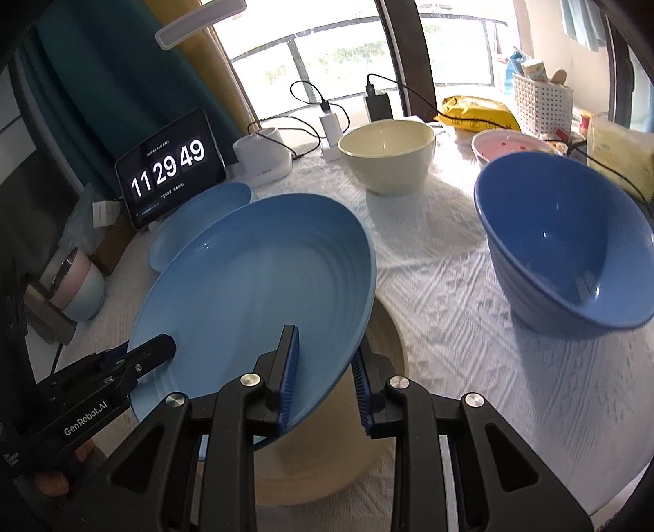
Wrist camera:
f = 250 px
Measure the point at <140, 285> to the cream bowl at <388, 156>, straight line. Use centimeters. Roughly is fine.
40
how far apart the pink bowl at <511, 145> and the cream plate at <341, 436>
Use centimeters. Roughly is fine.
36
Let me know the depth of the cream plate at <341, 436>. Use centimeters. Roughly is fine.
14
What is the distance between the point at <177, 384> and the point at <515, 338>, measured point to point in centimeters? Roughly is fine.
24
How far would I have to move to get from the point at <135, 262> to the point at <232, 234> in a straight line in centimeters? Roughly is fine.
34
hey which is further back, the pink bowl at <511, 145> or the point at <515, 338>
pink bowl at <511, 145>
